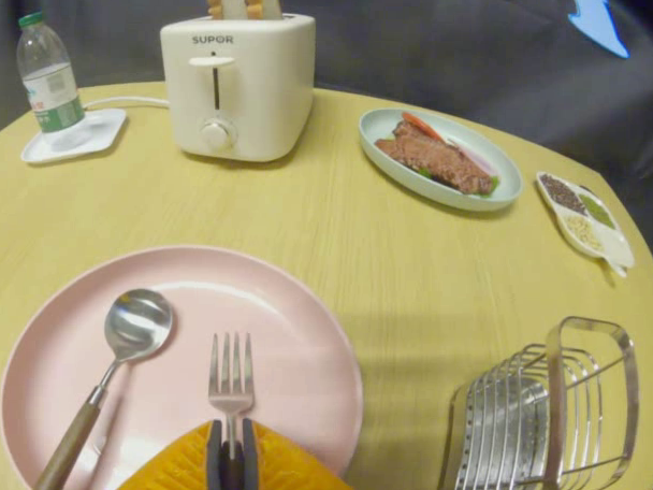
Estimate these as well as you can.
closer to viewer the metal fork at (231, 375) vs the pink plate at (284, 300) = metal fork
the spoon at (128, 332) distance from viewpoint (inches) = 7.1
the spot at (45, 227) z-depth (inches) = 9.8
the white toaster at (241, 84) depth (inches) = 10.8
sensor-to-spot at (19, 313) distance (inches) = 7.3
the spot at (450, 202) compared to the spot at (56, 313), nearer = spot at (56, 313)
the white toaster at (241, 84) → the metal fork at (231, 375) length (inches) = 10.4
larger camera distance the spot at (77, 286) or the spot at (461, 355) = spot at (461, 355)
